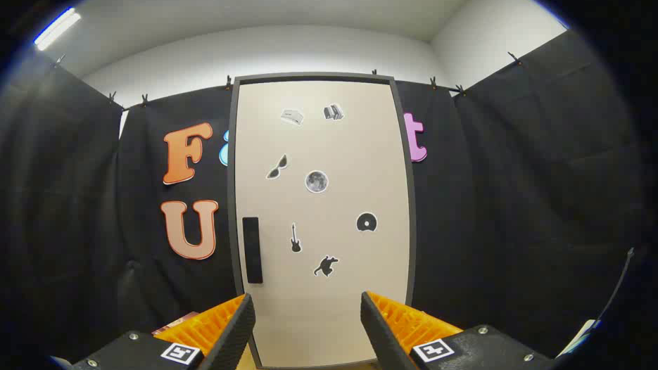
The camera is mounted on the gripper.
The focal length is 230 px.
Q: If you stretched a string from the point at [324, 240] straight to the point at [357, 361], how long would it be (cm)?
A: Best guess: 38.8 centimetres.
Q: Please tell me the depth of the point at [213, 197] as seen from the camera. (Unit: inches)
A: About 37.8 inches.
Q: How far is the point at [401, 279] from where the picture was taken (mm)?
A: 452 millimetres from the camera.
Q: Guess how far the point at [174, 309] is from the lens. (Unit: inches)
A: Depth: 32.7 inches.
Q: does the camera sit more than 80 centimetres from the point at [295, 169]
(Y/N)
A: N
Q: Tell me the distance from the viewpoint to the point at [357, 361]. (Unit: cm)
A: The camera is 41.0 centimetres from the point at [357, 361].
